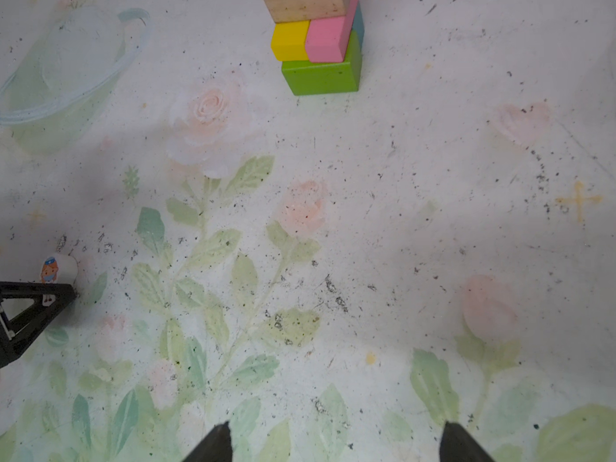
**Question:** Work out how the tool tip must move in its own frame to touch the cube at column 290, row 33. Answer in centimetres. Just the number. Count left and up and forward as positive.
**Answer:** 3.3, 13.8, 22.3

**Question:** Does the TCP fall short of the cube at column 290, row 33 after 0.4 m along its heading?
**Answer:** No.

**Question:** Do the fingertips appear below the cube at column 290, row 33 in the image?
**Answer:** Yes.

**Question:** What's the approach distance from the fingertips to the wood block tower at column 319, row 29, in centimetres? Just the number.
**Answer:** 21.4

